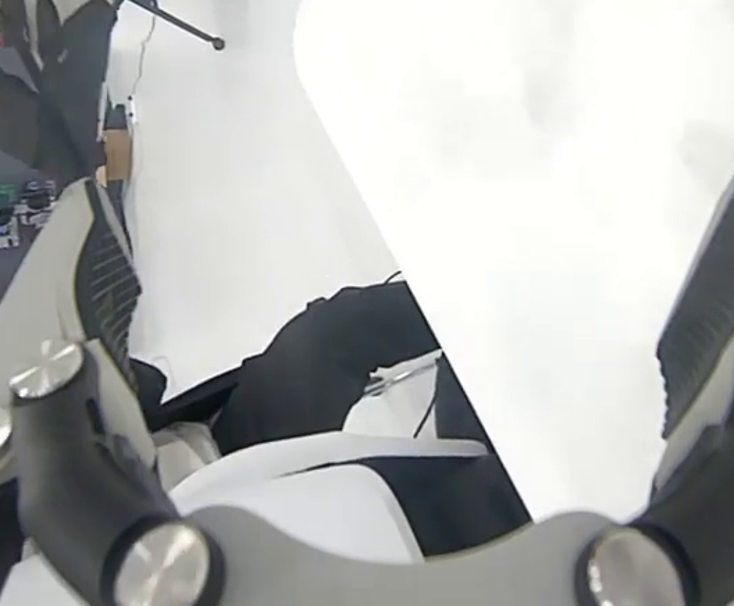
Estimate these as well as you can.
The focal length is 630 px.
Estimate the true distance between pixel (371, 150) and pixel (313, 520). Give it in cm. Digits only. 25
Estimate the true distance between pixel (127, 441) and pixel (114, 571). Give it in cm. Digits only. 2
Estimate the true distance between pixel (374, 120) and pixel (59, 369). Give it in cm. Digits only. 40
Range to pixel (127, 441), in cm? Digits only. 9
